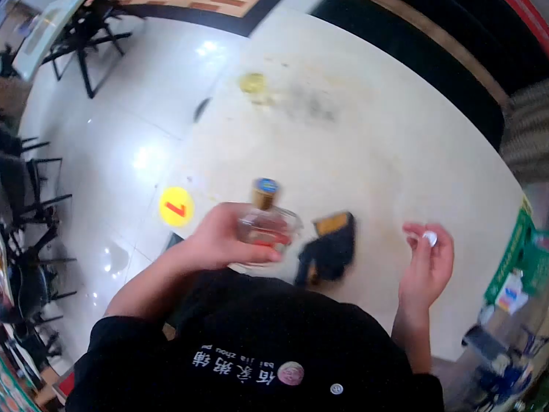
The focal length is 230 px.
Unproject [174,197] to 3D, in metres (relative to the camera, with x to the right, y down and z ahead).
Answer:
(-0.249, -0.022, 0.525)

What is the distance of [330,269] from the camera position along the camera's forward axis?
0.478 meters

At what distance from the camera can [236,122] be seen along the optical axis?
3.877 feet

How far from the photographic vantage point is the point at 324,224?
0.501 m

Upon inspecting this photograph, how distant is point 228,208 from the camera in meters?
0.257

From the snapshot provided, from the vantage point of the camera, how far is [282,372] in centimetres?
14.7

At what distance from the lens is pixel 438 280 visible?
22.0cm

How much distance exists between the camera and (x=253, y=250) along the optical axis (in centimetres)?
23.8

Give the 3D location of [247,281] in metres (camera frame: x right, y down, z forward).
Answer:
(-0.050, 0.142, 0.408)

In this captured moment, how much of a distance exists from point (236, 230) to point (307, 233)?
287 mm

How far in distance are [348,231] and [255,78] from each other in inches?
15.57

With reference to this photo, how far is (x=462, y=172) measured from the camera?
18.99 inches

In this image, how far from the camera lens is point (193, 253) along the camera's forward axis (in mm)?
244

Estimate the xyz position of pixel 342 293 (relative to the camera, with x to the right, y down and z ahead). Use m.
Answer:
(0.157, 0.201, 0.480)
